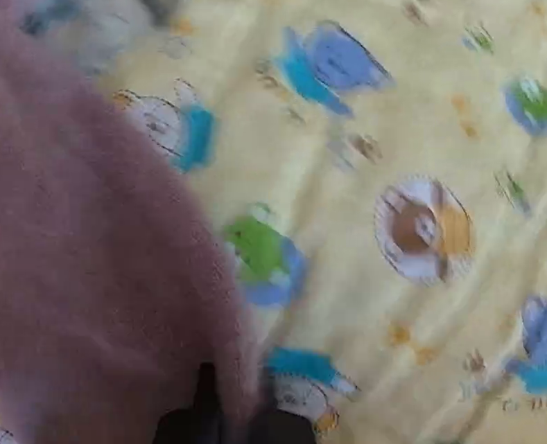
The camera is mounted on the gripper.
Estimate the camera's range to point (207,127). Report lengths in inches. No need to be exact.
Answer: Approximately 5 in.
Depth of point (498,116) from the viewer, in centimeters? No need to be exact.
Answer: Approximately 14 cm.
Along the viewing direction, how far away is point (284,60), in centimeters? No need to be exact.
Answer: Approximately 14 cm.
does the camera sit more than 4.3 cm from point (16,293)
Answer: Yes.
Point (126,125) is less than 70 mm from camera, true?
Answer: No.
